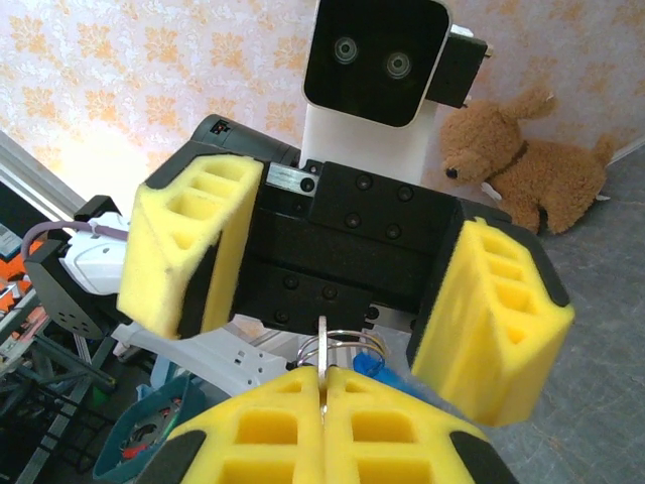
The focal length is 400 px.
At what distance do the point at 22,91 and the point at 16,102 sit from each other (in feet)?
0.076

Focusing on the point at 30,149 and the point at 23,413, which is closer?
the point at 30,149

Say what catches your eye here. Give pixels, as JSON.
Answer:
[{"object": "thin pale metal key", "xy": [321, 352]}, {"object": "thin wire ring", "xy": [372, 338]}]

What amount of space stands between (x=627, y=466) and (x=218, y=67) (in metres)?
0.666

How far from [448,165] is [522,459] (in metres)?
0.368

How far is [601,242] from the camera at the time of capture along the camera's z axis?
1.664ft

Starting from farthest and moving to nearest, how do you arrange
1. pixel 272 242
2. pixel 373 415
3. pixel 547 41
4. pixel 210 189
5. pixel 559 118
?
pixel 559 118 > pixel 547 41 > pixel 272 242 > pixel 210 189 > pixel 373 415

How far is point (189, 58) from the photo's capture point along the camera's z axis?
578 mm

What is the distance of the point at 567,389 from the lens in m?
0.411

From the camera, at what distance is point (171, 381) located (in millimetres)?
847

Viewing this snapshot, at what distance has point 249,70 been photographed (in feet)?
1.929

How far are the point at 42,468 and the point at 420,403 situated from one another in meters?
3.754

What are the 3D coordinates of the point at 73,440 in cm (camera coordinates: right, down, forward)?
(-192.2, 152.7, 295.8)

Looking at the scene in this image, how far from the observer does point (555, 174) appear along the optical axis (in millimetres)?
533

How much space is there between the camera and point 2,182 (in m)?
0.656

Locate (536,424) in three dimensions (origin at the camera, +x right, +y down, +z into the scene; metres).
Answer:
(0.219, 0.193, 0.407)

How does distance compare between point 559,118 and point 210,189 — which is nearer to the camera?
point 210,189

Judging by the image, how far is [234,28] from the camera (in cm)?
55.8
